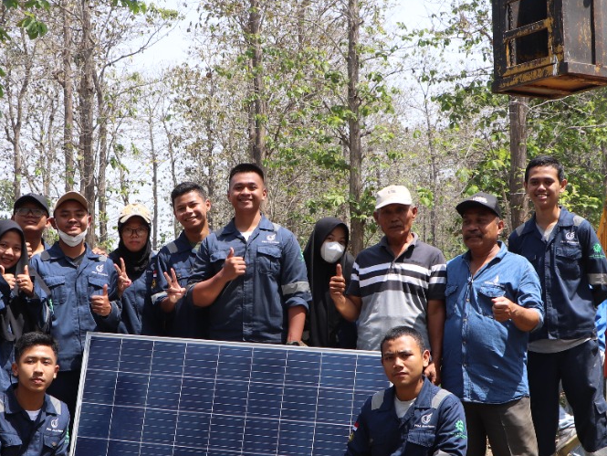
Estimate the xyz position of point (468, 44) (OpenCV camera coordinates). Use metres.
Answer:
(3.07, -3.41, 17.18)

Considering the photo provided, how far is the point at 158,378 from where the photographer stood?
5.66 m

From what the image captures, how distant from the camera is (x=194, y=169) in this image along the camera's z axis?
109ft

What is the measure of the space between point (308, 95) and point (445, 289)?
13.5 metres

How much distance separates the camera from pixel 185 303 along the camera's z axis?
606 centimetres

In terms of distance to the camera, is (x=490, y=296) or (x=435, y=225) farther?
(x=435, y=225)

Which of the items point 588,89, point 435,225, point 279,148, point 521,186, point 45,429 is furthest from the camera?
point 435,225

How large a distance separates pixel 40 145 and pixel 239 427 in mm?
27920

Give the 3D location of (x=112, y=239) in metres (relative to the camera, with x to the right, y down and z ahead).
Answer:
(-6.36, 0.39, 29.61)

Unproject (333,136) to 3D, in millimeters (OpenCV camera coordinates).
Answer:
(618, -1896, 18936)

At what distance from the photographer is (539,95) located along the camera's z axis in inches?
248

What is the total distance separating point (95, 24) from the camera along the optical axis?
2074cm

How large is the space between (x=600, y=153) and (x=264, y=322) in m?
21.7

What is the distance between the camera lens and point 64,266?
5.82m

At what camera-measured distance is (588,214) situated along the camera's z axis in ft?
66.4

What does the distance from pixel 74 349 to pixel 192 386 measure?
83cm

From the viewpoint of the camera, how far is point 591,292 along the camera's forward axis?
563 cm

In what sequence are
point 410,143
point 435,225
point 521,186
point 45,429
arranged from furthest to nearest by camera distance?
point 435,225 → point 410,143 → point 521,186 → point 45,429

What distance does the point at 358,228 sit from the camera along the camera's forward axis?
1689cm

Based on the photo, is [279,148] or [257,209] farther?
[279,148]

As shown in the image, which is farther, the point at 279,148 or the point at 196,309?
the point at 279,148

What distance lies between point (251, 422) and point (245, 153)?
22637mm

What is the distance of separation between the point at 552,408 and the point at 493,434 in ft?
1.86
